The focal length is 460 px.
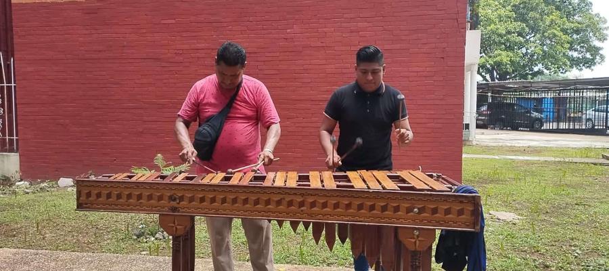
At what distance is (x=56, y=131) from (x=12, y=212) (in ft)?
5.92

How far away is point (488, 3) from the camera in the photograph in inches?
1079

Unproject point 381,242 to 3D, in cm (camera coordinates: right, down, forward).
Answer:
(43, 59, 254)

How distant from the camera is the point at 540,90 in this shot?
21.9 m

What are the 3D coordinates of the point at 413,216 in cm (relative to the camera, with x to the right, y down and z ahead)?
(53, 39, 224)

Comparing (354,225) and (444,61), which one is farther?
(444,61)

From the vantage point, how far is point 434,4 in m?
5.90

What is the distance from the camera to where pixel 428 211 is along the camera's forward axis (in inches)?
87.8

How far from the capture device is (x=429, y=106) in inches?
238

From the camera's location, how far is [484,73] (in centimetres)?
3303

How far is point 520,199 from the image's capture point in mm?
6457

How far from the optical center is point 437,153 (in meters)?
6.09

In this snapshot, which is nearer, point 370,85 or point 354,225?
point 354,225

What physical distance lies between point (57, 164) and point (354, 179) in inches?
247

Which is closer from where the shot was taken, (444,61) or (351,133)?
(351,133)

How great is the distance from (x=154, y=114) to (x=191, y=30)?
1352 millimetres

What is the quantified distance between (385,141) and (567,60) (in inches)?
1216

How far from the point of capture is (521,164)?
10078mm

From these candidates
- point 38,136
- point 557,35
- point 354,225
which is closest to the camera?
point 354,225

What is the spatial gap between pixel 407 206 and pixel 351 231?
0.38 meters

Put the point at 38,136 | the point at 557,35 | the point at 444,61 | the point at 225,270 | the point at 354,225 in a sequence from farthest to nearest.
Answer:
1. the point at 557,35
2. the point at 38,136
3. the point at 444,61
4. the point at 225,270
5. the point at 354,225

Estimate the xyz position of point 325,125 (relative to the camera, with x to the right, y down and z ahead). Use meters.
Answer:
(0.15, -0.07, 3.19)

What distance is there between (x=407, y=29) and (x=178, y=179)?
4.39 m
